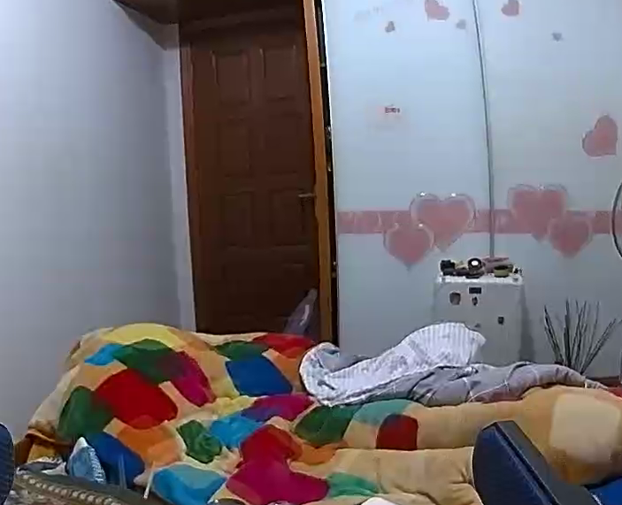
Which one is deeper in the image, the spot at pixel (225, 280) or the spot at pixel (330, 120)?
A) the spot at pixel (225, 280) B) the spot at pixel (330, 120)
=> A)
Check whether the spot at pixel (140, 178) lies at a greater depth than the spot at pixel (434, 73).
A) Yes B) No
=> A)
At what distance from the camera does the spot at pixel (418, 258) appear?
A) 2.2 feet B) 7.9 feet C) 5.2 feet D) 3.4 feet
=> B)
